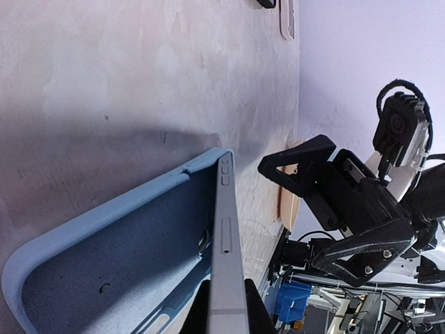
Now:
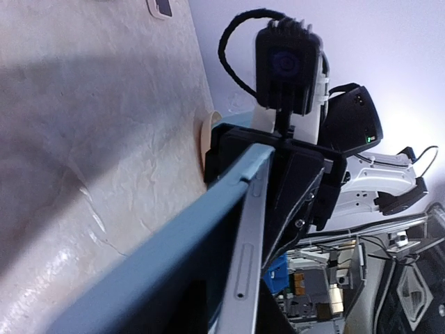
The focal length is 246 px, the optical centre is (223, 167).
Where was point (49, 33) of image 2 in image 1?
[224, 27]
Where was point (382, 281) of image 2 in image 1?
out of view
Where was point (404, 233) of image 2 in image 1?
[424, 301]
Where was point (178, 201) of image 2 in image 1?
[261, 218]
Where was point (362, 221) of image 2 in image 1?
[393, 280]
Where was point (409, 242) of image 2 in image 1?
[426, 312]
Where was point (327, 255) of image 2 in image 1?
[349, 301]
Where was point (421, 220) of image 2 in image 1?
[442, 294]
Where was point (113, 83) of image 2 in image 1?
[253, 95]
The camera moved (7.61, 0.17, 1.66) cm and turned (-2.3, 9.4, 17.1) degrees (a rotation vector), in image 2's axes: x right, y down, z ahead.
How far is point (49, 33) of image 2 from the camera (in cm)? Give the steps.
In image 1: (224, 27)
Lens distortion: too large to triangulate
Depth by eye ~ 13.1 cm
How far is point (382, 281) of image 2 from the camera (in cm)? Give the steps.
In image 1: out of view, so can't triangulate
Depth by eye ~ 363.2 cm
